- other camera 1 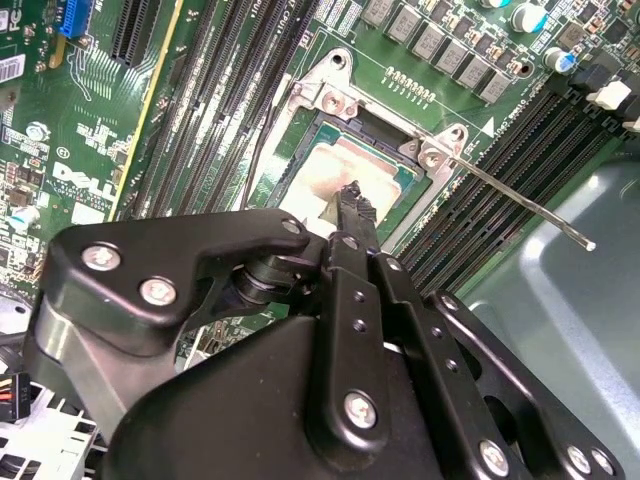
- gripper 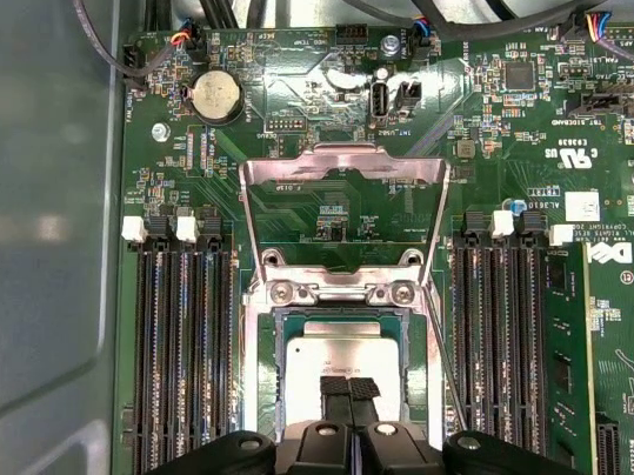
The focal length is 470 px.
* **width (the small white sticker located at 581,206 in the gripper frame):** 13 mm
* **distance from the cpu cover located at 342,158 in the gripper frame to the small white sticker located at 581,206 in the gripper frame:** 96 mm
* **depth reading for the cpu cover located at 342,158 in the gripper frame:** 178 mm
